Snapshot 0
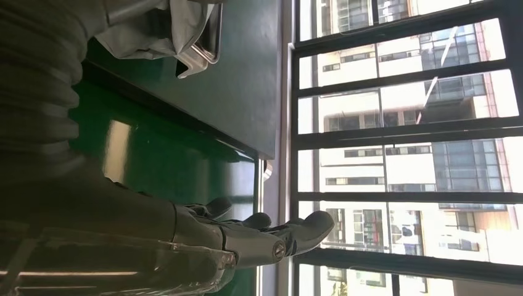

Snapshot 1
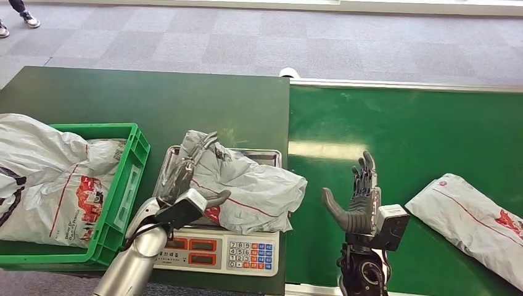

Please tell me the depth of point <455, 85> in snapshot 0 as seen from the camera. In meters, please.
1.55

